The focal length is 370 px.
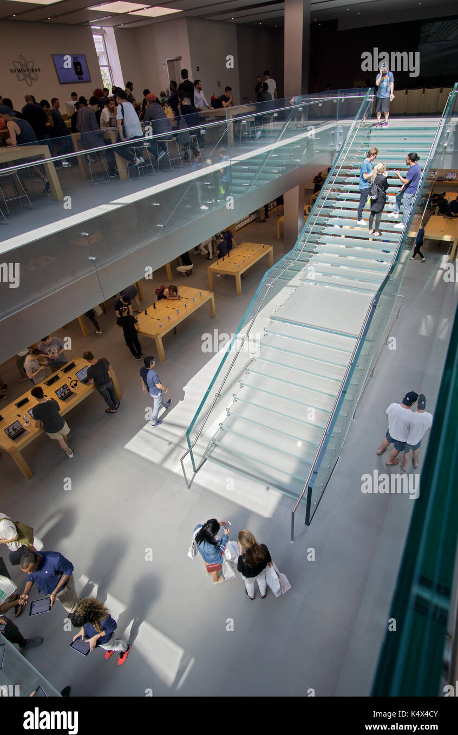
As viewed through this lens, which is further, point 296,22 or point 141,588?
point 296,22

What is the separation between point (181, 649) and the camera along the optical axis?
402 centimetres

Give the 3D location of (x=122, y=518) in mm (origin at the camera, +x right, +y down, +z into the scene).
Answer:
(-1538, 2176, 5373)

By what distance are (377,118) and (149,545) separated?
40.6ft

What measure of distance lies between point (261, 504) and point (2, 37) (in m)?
15.3

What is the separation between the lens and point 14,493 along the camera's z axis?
232 inches

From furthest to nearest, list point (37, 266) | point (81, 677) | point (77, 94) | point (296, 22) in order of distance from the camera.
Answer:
1. point (77, 94)
2. point (296, 22)
3. point (37, 266)
4. point (81, 677)

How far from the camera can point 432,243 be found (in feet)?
41.3

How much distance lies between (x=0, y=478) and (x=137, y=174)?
19.0ft

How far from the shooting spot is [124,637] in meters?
4.19

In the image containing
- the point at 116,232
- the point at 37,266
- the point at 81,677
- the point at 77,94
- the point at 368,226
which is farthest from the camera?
the point at 77,94

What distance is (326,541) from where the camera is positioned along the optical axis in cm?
480

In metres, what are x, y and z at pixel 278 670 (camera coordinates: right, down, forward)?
(0.50, 3.07, 3.77)

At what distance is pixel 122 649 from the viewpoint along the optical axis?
391cm

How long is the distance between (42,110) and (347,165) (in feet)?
24.8

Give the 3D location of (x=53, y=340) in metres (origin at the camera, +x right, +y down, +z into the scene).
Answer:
(-3.57, -0.56, 7.62)

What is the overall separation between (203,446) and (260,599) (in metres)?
2.46

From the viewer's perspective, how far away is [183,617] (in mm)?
4279

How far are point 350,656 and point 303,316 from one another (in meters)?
5.66

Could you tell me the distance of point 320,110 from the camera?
10.3 meters

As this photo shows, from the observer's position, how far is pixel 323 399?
622 centimetres

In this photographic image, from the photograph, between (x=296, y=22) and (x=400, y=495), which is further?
(x=296, y=22)

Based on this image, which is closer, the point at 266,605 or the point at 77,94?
the point at 266,605
